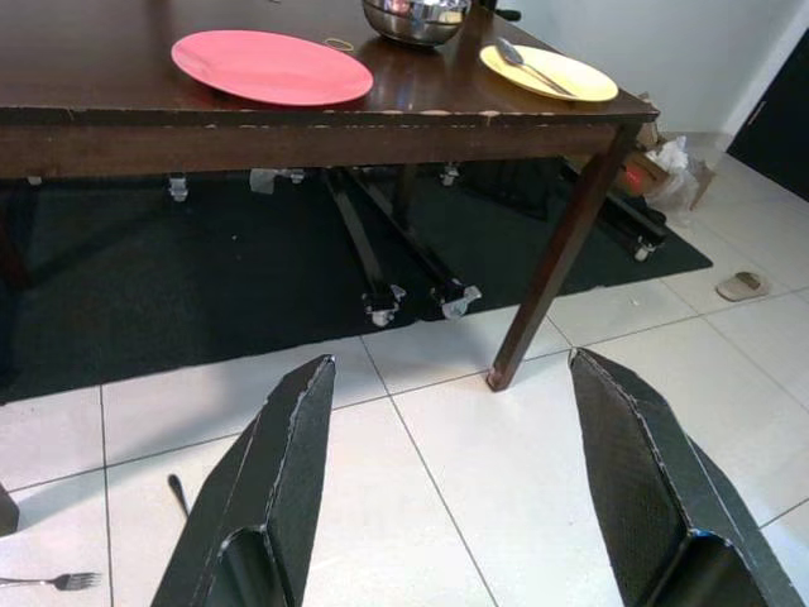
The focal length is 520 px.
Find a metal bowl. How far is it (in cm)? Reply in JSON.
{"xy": [413, 22], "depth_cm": 68.9}
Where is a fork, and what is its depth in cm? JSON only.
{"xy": [68, 582], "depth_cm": 69.8}
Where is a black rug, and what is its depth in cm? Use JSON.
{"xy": [153, 283], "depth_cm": 112.5}
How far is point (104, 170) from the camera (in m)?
0.46
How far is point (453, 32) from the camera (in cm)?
72.0
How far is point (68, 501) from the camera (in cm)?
77.5
